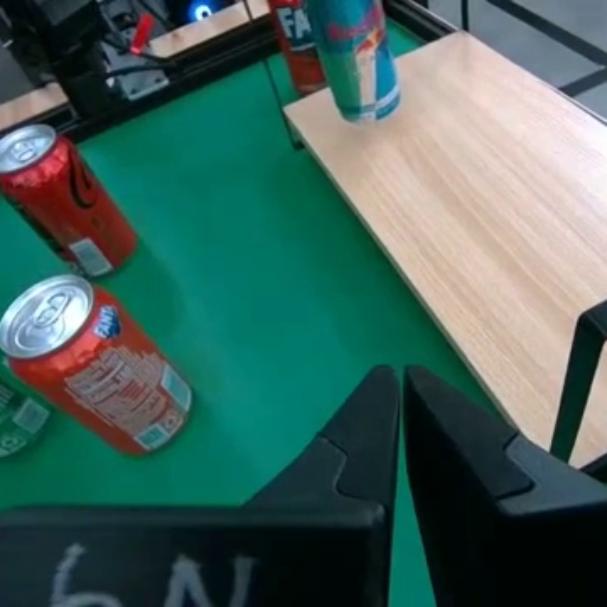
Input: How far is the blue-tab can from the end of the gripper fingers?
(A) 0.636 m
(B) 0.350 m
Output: B
